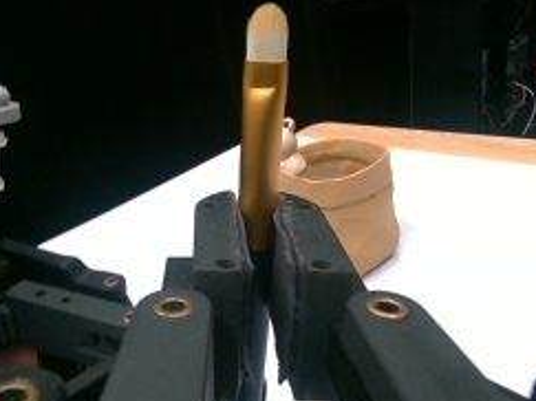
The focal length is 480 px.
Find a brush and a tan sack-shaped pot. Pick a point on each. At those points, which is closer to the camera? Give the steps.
Brush: pixel (265, 40), depth ≈ 8.7 cm
Tan sack-shaped pot: pixel (362, 228), depth ≈ 30.4 cm
Compare the depths: 8.7 < 30.4
Closer: brush
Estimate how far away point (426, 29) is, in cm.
132.5
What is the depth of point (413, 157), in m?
0.468
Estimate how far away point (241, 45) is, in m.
1.387
